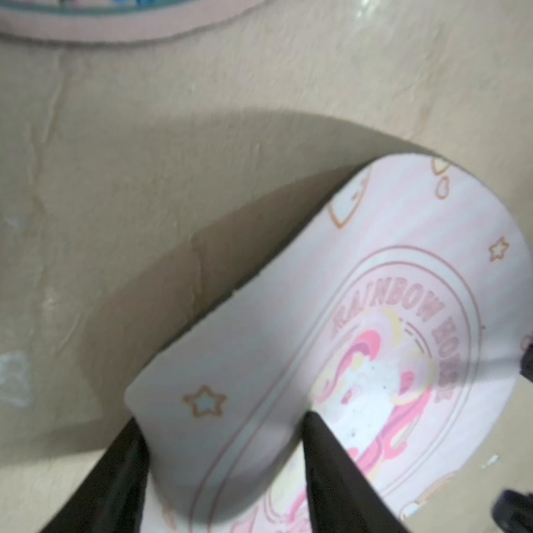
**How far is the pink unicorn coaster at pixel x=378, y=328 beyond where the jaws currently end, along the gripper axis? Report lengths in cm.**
Estimated 1.1 centimetres.

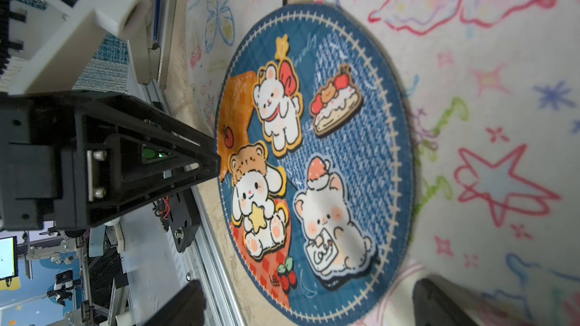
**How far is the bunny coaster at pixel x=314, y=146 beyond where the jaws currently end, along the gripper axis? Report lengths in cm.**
Estimated 6.5 centimetres.

